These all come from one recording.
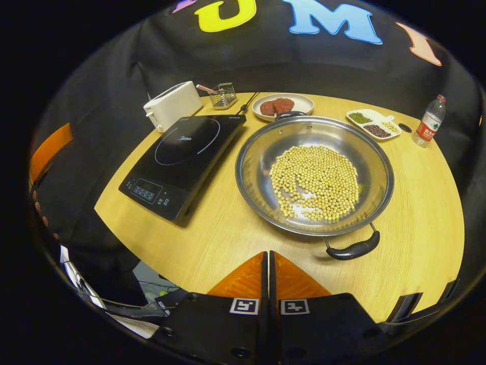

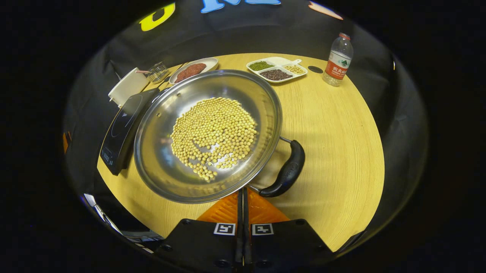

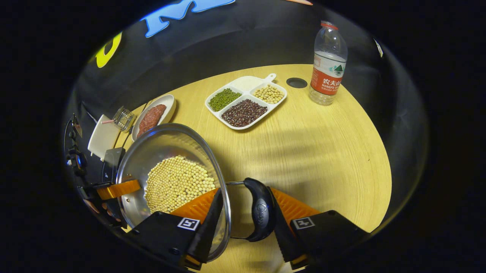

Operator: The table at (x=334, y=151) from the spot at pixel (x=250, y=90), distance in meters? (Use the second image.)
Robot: 0.20 m.
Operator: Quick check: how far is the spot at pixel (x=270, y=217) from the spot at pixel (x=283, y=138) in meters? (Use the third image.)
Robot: 0.14 m.
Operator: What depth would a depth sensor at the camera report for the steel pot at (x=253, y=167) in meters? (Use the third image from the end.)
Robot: 0.29 m.
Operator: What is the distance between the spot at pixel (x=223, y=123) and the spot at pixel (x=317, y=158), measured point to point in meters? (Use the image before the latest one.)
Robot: 0.18 m.
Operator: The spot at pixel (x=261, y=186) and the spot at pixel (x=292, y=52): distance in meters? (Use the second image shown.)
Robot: 0.59 m.
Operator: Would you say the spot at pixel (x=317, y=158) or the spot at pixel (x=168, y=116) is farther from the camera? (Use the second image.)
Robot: The spot at pixel (x=168, y=116).
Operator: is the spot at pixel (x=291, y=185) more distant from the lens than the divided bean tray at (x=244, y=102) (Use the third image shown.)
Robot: No.
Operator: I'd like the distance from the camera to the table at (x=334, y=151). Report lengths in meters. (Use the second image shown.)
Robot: 0.18 m.
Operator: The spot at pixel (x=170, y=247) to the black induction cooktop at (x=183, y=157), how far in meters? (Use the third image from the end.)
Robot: 0.21 m.
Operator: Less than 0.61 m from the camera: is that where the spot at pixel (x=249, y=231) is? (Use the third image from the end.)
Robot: Yes.
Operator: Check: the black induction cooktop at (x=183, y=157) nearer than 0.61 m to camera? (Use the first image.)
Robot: Yes.
